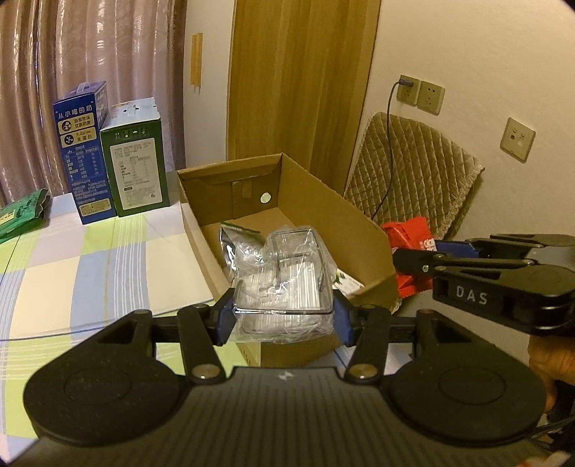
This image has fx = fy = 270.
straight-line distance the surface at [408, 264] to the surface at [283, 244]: 8.9 centimetres
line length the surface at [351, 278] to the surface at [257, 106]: 55.4 centimetres
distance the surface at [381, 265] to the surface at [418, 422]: 33.8 centimetres
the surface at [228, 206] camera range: 52.4 centimetres
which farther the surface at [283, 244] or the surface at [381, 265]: the surface at [381, 265]
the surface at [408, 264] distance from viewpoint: 17.4 centimetres
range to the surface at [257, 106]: 70.7 centimetres
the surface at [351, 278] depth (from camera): 41.0 centimetres
